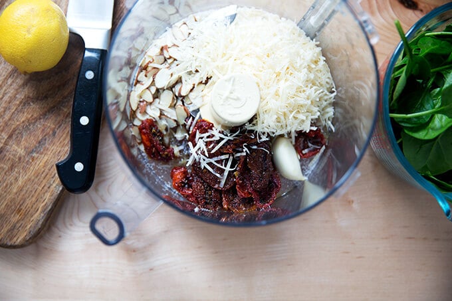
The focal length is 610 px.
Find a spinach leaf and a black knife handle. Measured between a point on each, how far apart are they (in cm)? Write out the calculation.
Spinach leaf: at (410, 66), depth ≈ 45.5 cm
Black knife handle: at (84, 125), depth ≈ 49.9 cm
Gap in the image plane ≈ 25.6 cm
Depth gap = 49.9 - 45.5 = 4.4 cm
Distance = √(gap in the image plane² + depth gap²) = √(25.6² + 4.4²) = 26.0 cm
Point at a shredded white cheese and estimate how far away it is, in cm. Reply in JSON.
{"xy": [268, 64], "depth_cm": 48.2}
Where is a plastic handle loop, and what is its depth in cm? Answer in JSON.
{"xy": [104, 233], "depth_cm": 48.4}
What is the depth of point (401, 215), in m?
0.540
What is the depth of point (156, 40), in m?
0.521
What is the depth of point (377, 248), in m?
0.543
